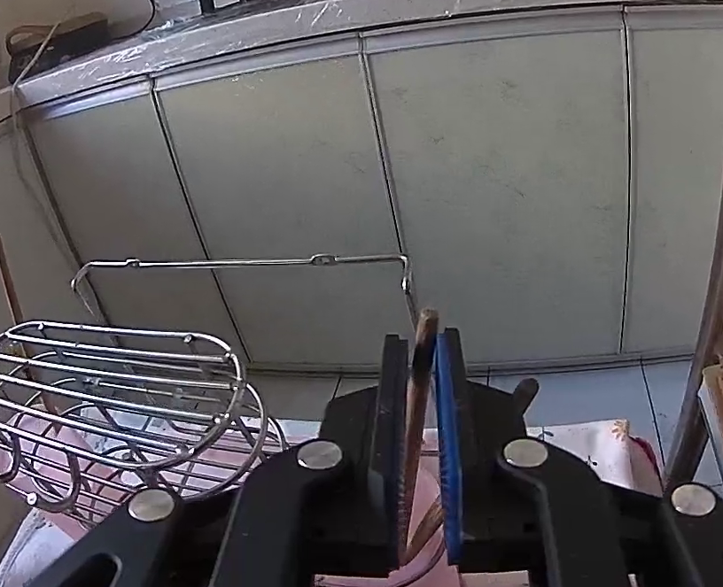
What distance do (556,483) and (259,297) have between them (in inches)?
41.13

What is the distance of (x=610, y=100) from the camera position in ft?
2.327

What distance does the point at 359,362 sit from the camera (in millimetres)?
1152

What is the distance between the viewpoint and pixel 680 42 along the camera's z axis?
62.8 centimetres

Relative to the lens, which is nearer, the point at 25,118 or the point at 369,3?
the point at 369,3

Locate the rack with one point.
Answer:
[106, 386]

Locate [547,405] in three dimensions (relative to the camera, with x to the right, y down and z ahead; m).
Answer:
(0.360, 0.231, 1.026)

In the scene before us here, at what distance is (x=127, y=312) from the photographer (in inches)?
48.77

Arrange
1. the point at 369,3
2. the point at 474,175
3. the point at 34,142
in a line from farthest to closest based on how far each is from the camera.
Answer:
the point at 34,142, the point at 474,175, the point at 369,3

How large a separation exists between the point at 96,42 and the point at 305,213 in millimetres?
847

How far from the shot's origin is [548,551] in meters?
0.062

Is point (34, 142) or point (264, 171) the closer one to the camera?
point (264, 171)

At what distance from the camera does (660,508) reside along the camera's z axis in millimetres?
67

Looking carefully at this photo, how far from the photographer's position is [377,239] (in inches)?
37.34

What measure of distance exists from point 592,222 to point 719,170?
0.237 m

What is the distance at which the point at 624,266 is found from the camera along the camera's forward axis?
2.868 feet

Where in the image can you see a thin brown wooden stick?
[421, 377]

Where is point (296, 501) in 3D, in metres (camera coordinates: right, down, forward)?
(-0.010, 0.030, 0.073)

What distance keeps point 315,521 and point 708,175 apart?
89.2 centimetres
